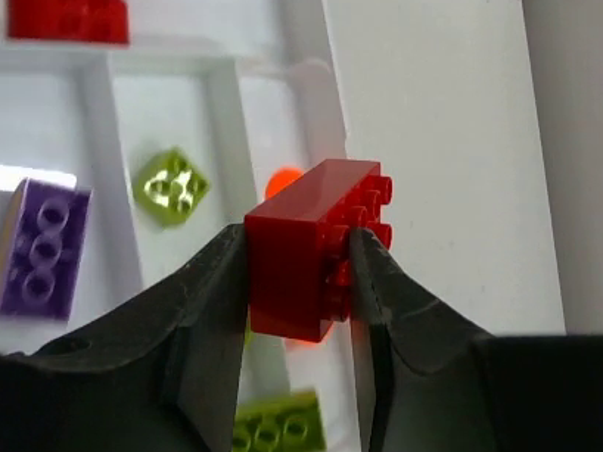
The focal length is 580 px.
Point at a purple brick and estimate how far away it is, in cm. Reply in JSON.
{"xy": [43, 230], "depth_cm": 26.0}
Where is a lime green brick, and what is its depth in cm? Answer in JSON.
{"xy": [276, 432], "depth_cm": 31.6}
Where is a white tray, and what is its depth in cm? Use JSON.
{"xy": [224, 78], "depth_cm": 34.8}
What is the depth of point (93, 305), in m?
0.292
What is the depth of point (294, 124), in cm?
40.8
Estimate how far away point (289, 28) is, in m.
0.415
